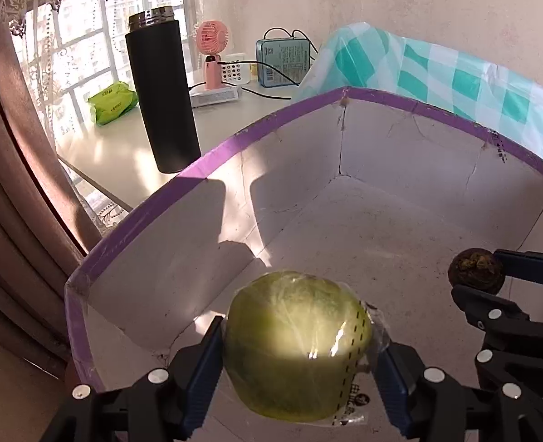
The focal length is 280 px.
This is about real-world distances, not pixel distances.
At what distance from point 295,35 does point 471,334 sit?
0.880 meters

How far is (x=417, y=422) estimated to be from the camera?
5.2 centimetres

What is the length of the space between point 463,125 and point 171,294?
302 mm

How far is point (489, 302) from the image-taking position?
0.107 m

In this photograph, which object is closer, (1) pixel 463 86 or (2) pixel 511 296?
(2) pixel 511 296

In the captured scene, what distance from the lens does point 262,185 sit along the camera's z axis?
241 millimetres

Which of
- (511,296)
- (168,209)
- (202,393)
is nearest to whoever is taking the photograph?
(202,393)

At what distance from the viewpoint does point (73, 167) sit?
1.459 ft

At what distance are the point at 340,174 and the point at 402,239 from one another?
11.9 centimetres

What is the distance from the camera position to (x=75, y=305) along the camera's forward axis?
0.111 m

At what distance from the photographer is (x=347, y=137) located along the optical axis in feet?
0.992

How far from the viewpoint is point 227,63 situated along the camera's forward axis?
0.596m

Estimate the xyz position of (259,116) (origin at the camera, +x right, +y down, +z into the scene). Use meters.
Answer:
(-0.025, -0.189, 0.484)

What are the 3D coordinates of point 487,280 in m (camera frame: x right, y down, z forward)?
(0.129, 0.032, 0.128)

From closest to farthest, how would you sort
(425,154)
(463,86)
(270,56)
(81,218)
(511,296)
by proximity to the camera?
(511,296), (425,154), (463,86), (81,218), (270,56)

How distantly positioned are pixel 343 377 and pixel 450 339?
0.161 metres

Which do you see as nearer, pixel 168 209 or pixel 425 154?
pixel 168 209

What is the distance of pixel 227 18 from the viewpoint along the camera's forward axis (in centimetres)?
82.0

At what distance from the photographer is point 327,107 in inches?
10.25

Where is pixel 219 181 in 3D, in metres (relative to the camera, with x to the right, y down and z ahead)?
(-0.037, -0.029, 0.199)

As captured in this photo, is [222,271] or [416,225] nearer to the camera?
[222,271]

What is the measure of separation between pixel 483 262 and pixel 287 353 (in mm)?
134

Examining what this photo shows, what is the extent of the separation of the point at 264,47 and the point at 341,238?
20.81 inches
